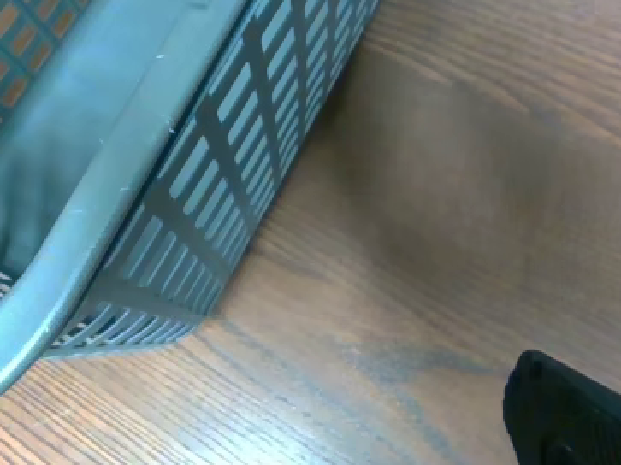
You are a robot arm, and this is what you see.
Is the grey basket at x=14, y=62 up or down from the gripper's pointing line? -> down
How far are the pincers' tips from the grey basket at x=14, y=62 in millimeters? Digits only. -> 412
